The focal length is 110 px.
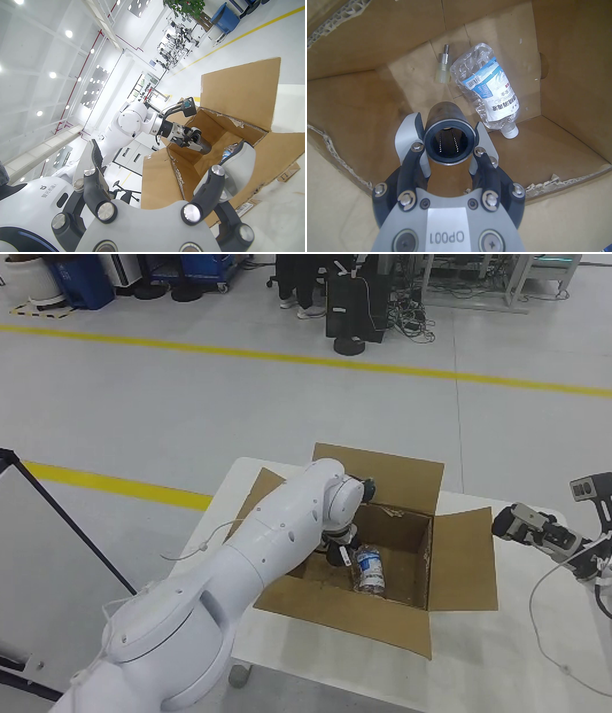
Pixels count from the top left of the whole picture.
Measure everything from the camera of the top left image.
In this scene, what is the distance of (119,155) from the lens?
3.707 feet

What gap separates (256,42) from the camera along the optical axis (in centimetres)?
156.1

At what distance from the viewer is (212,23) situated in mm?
2418

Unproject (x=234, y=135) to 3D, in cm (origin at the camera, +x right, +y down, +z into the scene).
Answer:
(32.1, 3.4, 44.0)

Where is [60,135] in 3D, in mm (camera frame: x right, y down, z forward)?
(-3881, 403, 4937)

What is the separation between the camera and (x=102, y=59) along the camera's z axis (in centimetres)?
518.6

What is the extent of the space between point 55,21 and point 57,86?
200.8cm

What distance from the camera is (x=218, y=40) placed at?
282.5cm

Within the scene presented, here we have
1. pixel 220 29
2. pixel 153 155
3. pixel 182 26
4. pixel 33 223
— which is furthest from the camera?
pixel 182 26

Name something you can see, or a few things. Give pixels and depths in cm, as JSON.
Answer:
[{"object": "box", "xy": [237, 81], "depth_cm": 24.7}]

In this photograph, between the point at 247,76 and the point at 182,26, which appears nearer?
the point at 247,76

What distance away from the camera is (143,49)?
5019 millimetres

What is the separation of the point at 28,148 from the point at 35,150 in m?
0.285

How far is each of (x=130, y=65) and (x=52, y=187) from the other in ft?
18.747

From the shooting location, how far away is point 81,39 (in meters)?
3.895

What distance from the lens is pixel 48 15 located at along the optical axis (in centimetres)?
258.4

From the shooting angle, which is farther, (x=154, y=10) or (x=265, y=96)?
(x=154, y=10)

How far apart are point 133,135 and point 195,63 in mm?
3935
